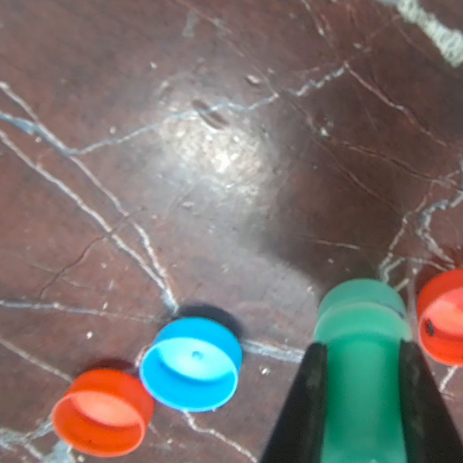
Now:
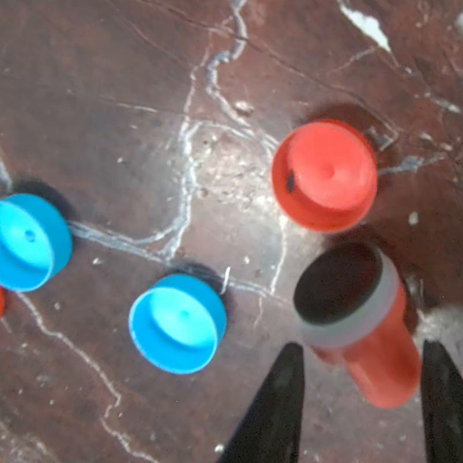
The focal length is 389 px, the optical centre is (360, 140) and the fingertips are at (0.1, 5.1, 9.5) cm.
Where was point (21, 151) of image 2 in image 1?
[194, 280]
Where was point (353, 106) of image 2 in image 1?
out of view
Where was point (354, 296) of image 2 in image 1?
out of view
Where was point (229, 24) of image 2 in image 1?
[453, 177]
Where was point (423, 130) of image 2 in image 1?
out of view
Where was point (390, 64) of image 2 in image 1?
out of view
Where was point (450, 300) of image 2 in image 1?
out of view
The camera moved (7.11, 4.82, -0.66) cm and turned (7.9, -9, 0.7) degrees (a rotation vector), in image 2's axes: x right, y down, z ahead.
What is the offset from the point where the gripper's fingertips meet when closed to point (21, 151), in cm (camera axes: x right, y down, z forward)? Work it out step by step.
Same point in image 1: (194, 280)
Lens distortion: small
With the camera's turn undone = (194, 280) rotated by (-7.9, 9, -0.7) degrees = (257, 336)
Disparity in x = 257 - 21 = 236 px
Pixels from centre = 257 - 360 = -103 px
Depth = (focal length · move right - pixels from centre · move ahead) / disparity = (389 · 7.11 - (-103) · (-0.66)) / 236 = (2765.79 - 67.98) / 236 = 2697.81 / 236 = 11.4 cm
Right of the camera = (x - centre x) · depth / focal length = (21 - 360) · 11.4 / 389 = -9.9 cm
Down from the camera = (y - centre y) · depth / focal length = (151 - 140) · 11.4 / 389 = 0.3 cm
Offset = (right, down, depth) - fingertips = (-9.9, 0.3, 11.4) - (0.1, 5.1, 9.5) = (-10.0, -4.8, 1.9) cm
Would the fingertips close on that exact spot? no
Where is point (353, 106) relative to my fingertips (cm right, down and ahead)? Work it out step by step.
Same point in image 1: out of view, so can't triangulate
Depth ≈ 9.8 cm
Right of the camera = (x - centre x) · depth / focal length = (353 - 360) · 9.8 / 389 = -0.2 cm
Down from the camera = (y - centre y) · depth / focal length = (106 - 140) · 9.8 / 389 = -0.9 cm
Offset = (right, down, depth) - fingertips = (-0.2, -0.9, 9.8) - (0.1, 5.1, 9.5) = (-0.3, -6.0, 0.3) cm
Would the fingertips close on that exact spot? no
